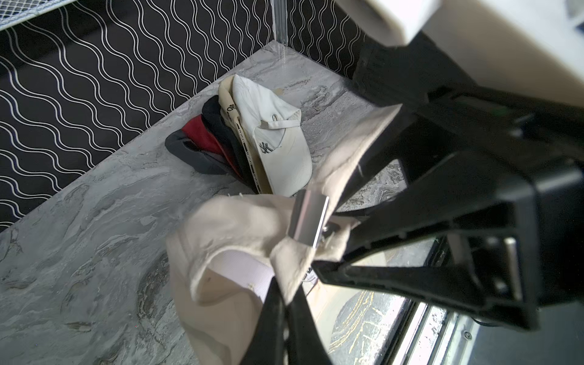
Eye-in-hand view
- Tell me whether the strap seen at 357,141 is closer to the camera than the spot at pixel 68,260. True or false?
- True.
- Tell me whether the spot at pixel 90,71 is closer to the camera than the spot at pixel 101,170. True or false?
- True.
- Tell me whether the spot at pixel 188,203 is closer to the camera than the spot at pixel 312,115. True or false?
- True.
- Tell me whether the spot at pixel 53,100 is closer to the camera than the spot at pixel 156,41. True or false?
- True.
